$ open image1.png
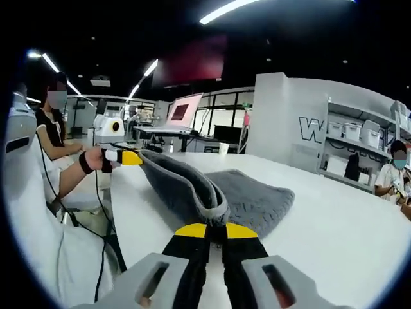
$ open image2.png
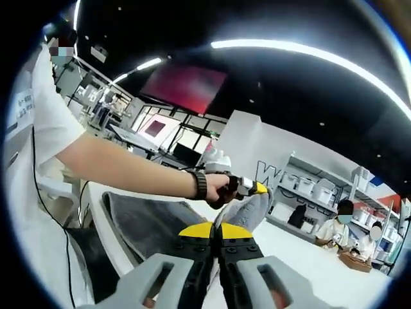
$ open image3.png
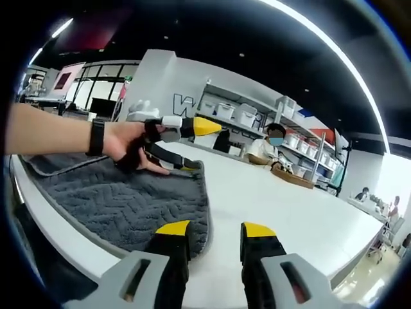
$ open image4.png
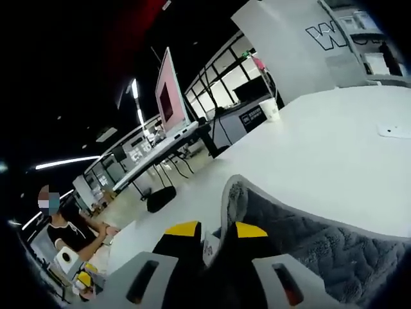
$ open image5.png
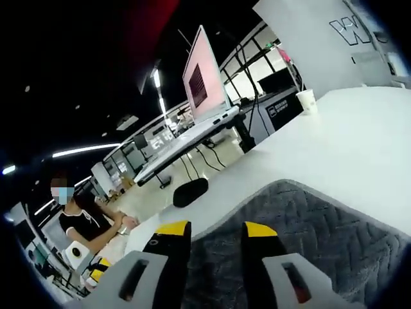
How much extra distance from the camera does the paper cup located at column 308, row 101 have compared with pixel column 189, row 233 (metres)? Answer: 0.264 m.
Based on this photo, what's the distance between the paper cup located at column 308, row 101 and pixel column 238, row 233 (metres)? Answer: 0.476 m.
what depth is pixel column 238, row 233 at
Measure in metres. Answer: 0.150 m.
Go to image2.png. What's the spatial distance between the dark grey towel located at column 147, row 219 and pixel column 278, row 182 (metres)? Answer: 2.184 m.
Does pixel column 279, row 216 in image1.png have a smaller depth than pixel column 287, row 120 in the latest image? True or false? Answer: True.
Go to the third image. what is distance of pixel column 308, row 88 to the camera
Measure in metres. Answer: 2.147 m.
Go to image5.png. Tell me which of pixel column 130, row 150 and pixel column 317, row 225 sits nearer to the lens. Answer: Pixel column 317, row 225.
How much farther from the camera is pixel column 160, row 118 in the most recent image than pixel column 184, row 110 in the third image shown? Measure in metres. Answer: 2.194 m.
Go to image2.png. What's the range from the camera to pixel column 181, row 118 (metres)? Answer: 4.900 m.
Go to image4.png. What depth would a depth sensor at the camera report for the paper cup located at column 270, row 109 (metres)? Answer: 0.461 m.
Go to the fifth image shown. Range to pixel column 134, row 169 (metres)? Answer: 4.878 m.
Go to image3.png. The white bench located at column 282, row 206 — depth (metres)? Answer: 0.318 m.
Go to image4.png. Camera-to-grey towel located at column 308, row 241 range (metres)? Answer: 0.087 m.
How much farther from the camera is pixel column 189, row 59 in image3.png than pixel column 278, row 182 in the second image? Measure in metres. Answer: 0.432 m.
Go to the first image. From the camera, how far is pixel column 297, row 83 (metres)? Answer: 2.206 m.
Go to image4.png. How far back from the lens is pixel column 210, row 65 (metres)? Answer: 3.673 m.
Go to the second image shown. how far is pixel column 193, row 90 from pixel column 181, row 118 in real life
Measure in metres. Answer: 4.444 m.
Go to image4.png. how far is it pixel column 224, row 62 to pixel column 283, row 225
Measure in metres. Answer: 4.300 m.
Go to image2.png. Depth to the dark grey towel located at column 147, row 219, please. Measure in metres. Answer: 0.276 m.
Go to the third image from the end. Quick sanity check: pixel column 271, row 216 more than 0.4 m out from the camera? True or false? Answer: False.
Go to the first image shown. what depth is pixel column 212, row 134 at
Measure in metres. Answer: 4.713 m.
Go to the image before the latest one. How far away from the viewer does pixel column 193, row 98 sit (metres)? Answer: 5.196 m.
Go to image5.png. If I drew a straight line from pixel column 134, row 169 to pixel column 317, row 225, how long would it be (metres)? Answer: 5.852 m.
